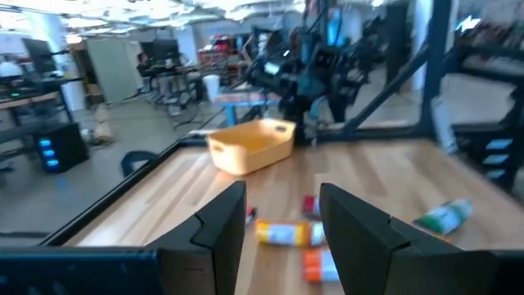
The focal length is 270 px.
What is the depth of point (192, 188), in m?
0.574
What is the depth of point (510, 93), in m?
0.700
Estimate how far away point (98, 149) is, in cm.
365.2
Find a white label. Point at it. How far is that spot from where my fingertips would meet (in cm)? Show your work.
Where the fingertips would meet: pixel (288, 196), depth: about 11.0 cm
White label: pixel (282, 232), depth: about 36.8 cm
Forward = object depth - fingertip depth = 36.8 - 11.0 = 25.8 cm
Right of the fingertips: about 1.6 cm
Down from the fingertips: about 9.6 cm
Total distance = sqrt(forward^2 + right^2 + down^2) = sqrt(25.8^2 + 1.6^2 + 9.6^2) = 27.6 cm
